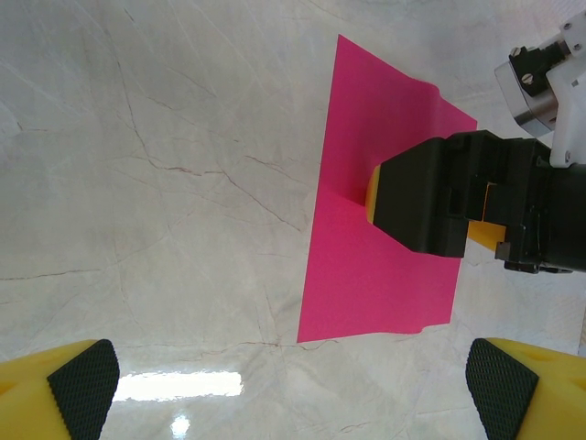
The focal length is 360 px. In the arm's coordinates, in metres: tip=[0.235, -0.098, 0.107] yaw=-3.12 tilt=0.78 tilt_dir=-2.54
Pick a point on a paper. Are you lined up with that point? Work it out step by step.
Paper: at (362, 275)
Spot straight below the gripper: (161, 289)
Offset right in the picture ≈ 0.139 m
Offset up in the picture ≈ -0.012 m (measured in the arm's xy plane; from this camera angle, the point appears above the landing spot)
Picture right, in the arm's axes = (cos(yaw), sin(yaw)) = (cos(-3.12), sin(-3.12)) = (-1.000, -0.022)
Picture up, in the arm's axes = (-sin(yaw), cos(yaw)) = (0.022, -1.000)
Move = offset right * picture right + offset up * picture up = 0.139 * (-1.000, -0.022) + (-0.012) * (0.022, -1.000) = (-0.139, 0.009) m
Target = tip + move = (0.235, -0.098) + (-0.139, 0.009) = (0.096, -0.089) m
Distance to move = sqrt((-0.139)^2 + 0.009^2) = 0.139 m
Lined up (within 0.02 m)? 0.139 >= 0.02, so no
